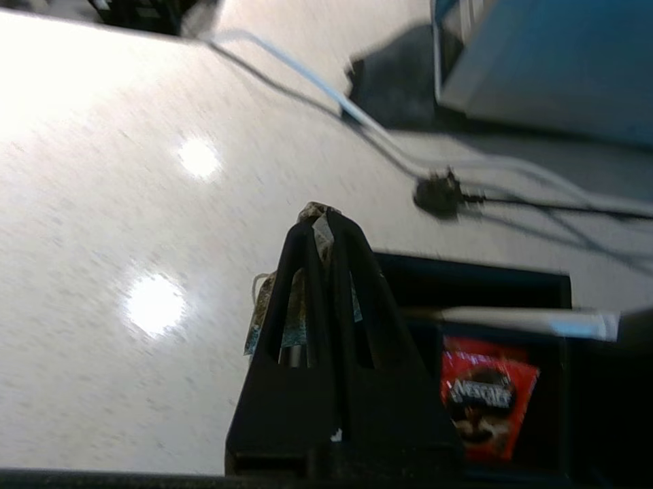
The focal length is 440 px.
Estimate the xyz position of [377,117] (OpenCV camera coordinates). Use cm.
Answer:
(4.5, -11.7, 40.8)

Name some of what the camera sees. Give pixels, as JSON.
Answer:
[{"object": "tea bag", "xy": [298, 317]}]

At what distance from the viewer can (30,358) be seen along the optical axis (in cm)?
28.5

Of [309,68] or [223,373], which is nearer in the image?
[223,373]

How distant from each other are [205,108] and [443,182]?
22.5 centimetres

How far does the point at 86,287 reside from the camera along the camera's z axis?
1.024 feet

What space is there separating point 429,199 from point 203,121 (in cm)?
21.4

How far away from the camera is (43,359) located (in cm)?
28.7

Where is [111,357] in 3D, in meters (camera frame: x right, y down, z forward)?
(-0.153, 0.080, 0.295)

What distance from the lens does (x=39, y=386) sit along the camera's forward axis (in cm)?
27.9

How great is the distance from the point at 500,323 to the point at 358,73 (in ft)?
0.841

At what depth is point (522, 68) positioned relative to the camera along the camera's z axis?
363mm

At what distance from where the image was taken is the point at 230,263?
34.0 cm

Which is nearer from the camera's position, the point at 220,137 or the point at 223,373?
the point at 223,373

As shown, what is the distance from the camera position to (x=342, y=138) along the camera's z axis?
0.409 meters

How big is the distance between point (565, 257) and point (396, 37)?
10.27 inches

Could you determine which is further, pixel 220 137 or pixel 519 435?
pixel 220 137

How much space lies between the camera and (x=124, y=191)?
35.0cm
